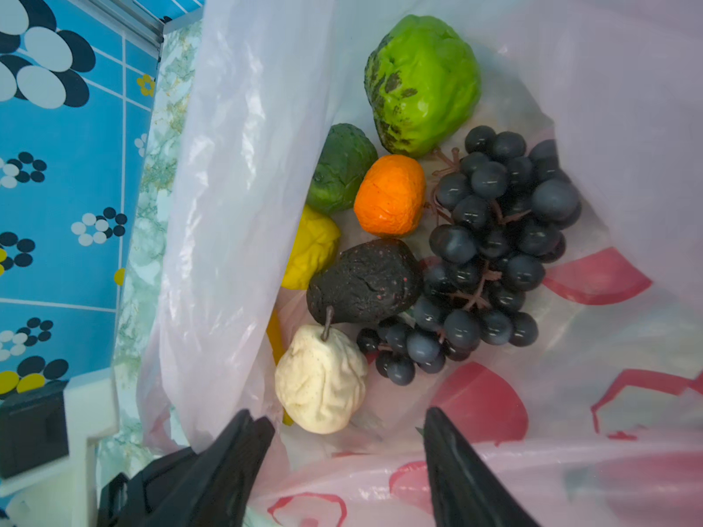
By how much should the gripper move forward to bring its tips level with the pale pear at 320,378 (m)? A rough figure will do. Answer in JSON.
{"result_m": 0.06}
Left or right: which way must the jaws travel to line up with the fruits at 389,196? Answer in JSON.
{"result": "right"}
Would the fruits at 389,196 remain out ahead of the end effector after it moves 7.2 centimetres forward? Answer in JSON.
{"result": true}
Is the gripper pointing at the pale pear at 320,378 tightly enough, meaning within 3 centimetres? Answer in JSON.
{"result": false}
